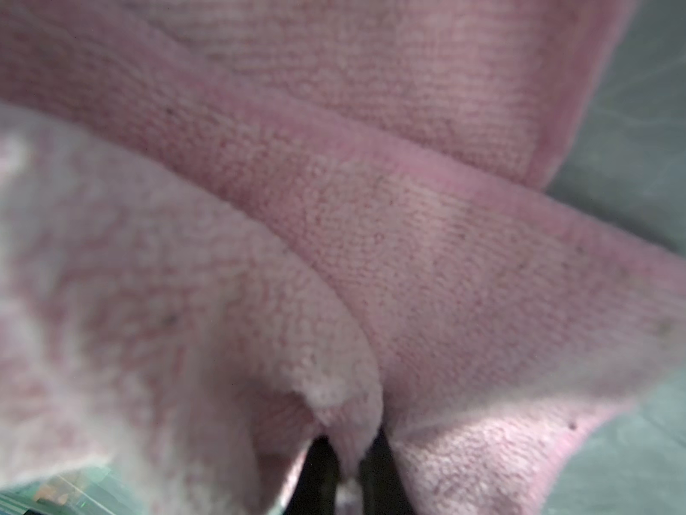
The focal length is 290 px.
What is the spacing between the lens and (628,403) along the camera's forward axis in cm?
8.1

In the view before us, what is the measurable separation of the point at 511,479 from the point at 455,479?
17 millimetres

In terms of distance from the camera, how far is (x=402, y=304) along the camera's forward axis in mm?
77

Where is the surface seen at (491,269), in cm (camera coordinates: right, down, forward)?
(3.6, 0.3, 7.1)

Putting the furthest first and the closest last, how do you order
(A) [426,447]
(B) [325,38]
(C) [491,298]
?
(A) [426,447] → (C) [491,298] → (B) [325,38]

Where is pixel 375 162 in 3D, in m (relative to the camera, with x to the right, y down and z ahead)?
(0.007, -0.019, 0.061)

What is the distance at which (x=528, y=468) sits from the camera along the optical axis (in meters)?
0.09

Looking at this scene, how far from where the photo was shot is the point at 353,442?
0.07 meters

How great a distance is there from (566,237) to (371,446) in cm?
6.4

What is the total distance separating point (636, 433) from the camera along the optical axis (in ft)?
0.28

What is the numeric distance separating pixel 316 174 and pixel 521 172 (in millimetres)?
43

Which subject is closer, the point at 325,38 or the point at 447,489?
the point at 325,38

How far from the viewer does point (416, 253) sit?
0.07 metres

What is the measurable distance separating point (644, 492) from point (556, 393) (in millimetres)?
49

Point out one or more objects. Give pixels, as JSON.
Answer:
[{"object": "pink cloth", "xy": [405, 224]}]

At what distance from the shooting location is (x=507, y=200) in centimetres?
6.3

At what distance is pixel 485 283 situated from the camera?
0.239ft

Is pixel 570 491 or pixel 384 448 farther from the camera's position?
pixel 570 491
